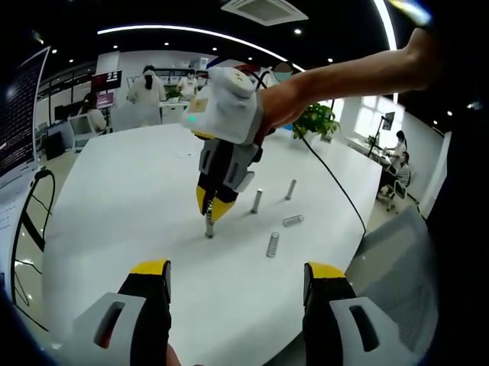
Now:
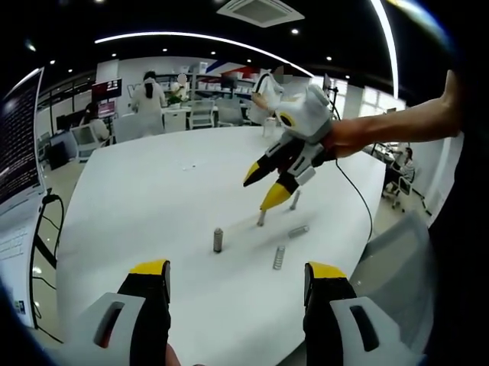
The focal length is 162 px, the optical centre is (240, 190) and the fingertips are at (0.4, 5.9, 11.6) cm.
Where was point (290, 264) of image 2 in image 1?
[285, 253]
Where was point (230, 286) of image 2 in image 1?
[222, 273]
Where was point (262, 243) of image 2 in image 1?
[256, 230]
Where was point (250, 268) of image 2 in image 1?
[243, 255]
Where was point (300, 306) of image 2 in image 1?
[298, 300]
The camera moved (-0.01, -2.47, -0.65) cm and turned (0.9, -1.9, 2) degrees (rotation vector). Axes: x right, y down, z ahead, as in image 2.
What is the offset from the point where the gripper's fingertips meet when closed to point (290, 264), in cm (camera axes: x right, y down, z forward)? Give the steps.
Match in image 1: (285, 253)
Lens distortion: too large to triangulate
Estimated depth ≈ 27.2 cm
Right of the camera ≈ 9.6 cm
Down from the camera ≈ 14.1 cm
Offset = (right, down, depth) - fingertips = (9.6, 14.1, 27.2) - (0.4, 5.9, 11.6) = (9.2, 8.2, 15.6) cm
Between the fingers? no
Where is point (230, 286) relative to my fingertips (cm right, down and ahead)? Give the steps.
Match in image 1: (222, 273)
Lens distortion: too large to triangulate
Estimated depth ≈ 22.8 cm
Right of the camera ≈ -1.6 cm
Down from the camera ≈ 15.6 cm
Offset = (right, down, depth) - fingertips = (-1.6, 15.6, 22.8) - (0.4, 5.9, 11.6) = (-2.0, 9.7, 11.2) cm
Between the fingers? no
